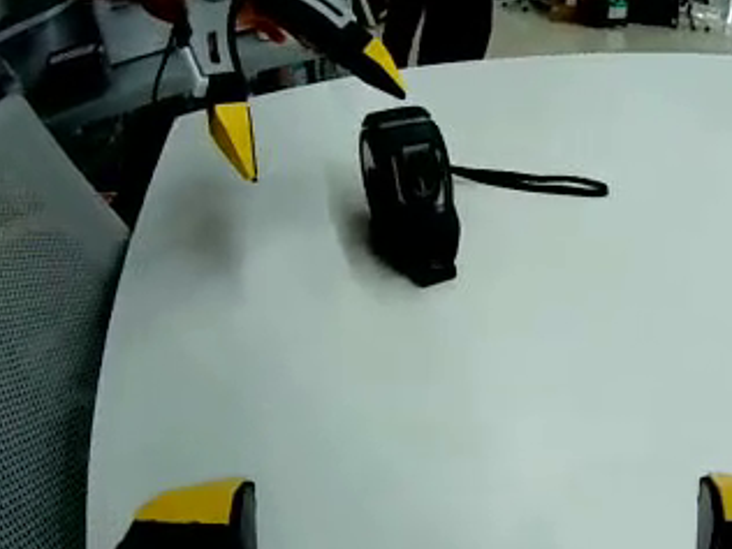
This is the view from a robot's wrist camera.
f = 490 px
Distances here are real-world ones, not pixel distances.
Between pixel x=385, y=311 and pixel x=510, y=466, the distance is 11.7 cm.
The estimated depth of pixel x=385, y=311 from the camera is 28.1 cm.
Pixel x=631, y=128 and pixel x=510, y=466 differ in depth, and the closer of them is pixel x=510, y=466.
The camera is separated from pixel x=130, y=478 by 21.3 cm.
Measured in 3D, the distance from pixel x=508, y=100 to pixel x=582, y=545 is 47.2 cm.
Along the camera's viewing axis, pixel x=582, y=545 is 16.2 cm out.
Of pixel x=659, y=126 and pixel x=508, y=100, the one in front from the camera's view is pixel x=659, y=126.
